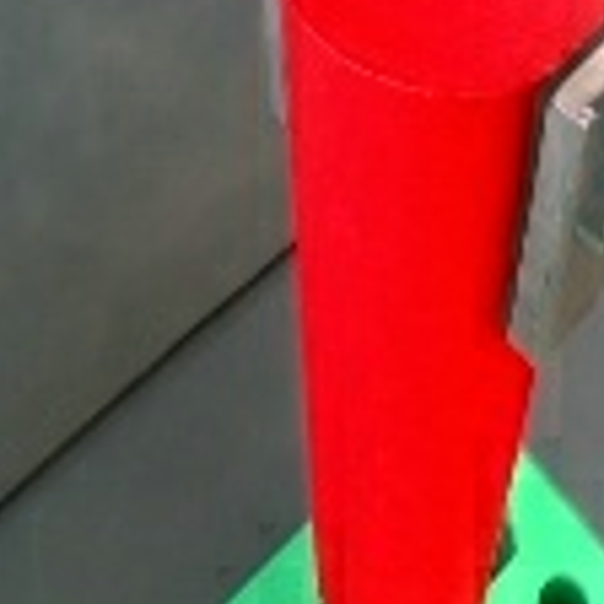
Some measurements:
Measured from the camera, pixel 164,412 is 0.468 meters away.
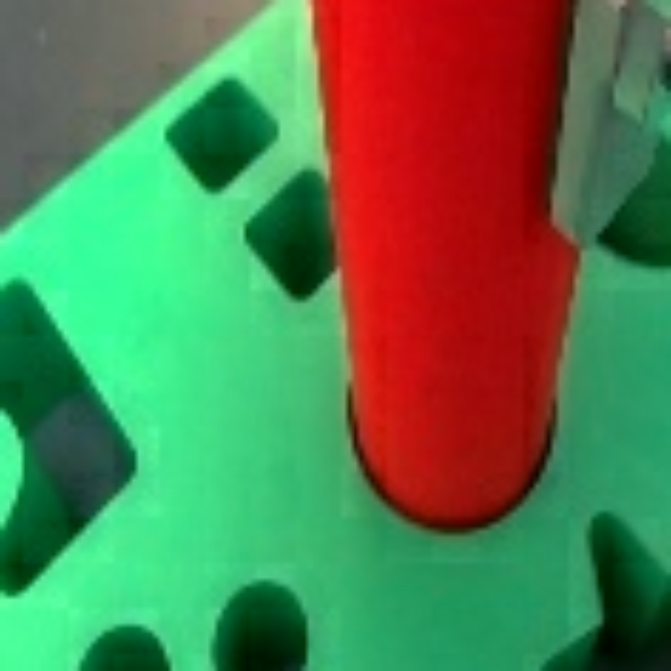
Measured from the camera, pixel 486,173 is 0.128 meters away.
